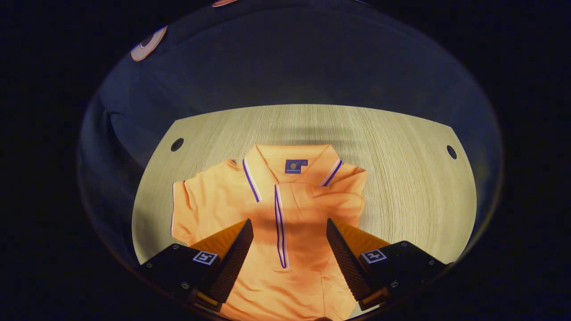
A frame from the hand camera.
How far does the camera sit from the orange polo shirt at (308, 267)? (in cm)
15.6 centimeters
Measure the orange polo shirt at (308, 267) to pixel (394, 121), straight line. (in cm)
42.1 centimeters
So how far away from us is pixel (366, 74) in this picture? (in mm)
211 millimeters
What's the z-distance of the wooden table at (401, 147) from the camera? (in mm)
249 millimeters
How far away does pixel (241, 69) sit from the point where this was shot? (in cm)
24.0 centimeters
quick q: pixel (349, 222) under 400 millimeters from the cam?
Yes
